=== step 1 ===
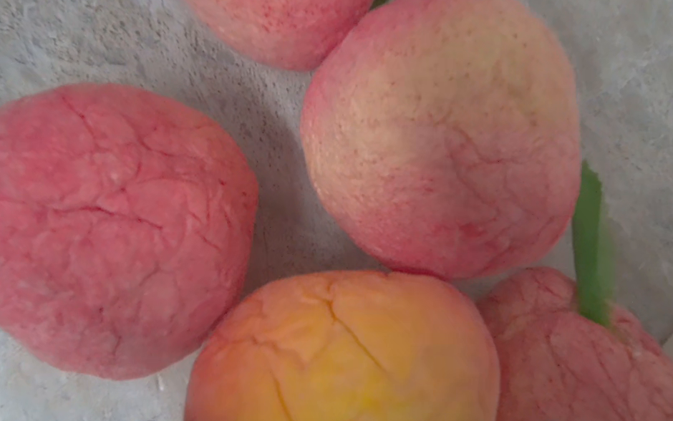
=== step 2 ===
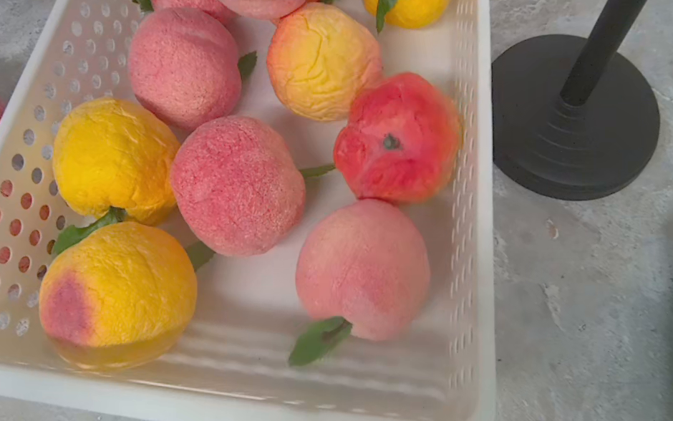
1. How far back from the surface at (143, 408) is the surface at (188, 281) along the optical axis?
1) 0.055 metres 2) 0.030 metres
1
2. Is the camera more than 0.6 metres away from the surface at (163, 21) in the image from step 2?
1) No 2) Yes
1
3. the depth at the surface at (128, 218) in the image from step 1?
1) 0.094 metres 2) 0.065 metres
1
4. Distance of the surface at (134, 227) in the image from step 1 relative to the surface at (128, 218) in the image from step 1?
0.002 metres
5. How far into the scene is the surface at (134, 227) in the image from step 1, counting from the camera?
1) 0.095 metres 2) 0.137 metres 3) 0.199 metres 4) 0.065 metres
1
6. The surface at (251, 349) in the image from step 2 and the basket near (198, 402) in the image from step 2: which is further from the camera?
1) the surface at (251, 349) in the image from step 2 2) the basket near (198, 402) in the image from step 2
1
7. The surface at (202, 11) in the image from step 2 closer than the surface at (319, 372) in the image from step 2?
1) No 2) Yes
1
